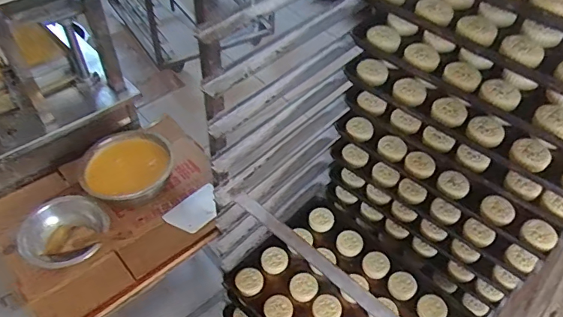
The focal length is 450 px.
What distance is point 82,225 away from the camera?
107.3 cm

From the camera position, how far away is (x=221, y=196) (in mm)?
920

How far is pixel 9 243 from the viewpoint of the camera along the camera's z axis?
106.0 centimetres

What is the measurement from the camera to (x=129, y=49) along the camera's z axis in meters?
2.359

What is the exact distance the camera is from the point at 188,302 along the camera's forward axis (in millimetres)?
1433

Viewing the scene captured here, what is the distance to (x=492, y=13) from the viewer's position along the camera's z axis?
0.896m

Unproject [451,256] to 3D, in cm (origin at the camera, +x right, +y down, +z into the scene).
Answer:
(45.9, 26.4, 121.9)

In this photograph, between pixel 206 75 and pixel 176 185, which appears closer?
pixel 206 75

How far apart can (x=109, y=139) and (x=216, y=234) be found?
39.8cm

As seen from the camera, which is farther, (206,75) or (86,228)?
(86,228)

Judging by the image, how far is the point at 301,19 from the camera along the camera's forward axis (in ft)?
2.686

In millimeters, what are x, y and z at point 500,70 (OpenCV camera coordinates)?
(451, -180, 931)

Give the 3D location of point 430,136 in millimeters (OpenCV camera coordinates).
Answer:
(345, -51, 1047)

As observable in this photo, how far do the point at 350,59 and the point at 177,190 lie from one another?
21.34 inches

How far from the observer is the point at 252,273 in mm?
1194

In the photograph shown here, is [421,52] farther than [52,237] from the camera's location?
No

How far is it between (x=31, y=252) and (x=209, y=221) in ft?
1.320

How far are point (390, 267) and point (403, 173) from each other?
267 millimetres

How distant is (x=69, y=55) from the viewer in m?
1.364

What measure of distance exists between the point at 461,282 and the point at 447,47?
2.122 ft

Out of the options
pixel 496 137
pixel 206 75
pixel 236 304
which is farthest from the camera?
pixel 236 304

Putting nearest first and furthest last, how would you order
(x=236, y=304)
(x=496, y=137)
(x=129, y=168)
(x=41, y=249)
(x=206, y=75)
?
(x=206, y=75), (x=496, y=137), (x=41, y=249), (x=129, y=168), (x=236, y=304)

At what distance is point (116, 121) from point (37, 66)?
0.789 feet
